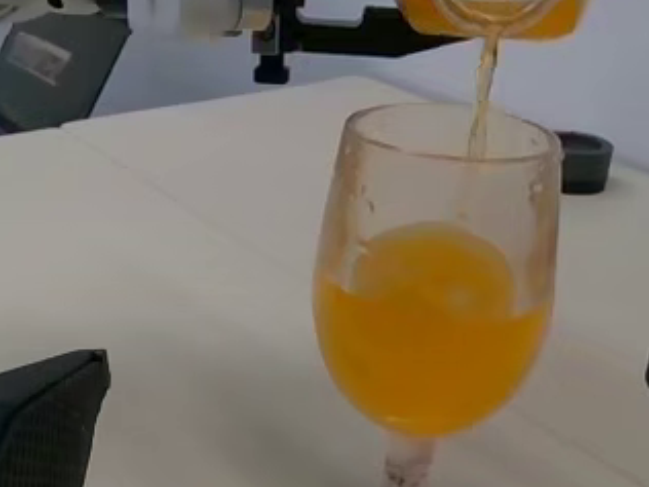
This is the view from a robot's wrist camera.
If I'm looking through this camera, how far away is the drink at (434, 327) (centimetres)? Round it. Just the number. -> 22
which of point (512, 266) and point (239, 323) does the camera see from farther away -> point (239, 323)
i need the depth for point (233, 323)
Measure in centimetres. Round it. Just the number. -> 46
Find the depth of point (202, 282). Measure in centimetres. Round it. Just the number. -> 51
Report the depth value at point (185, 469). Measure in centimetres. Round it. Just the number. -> 35
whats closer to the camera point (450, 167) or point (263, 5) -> point (450, 167)
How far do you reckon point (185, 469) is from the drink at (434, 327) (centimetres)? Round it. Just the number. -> 17
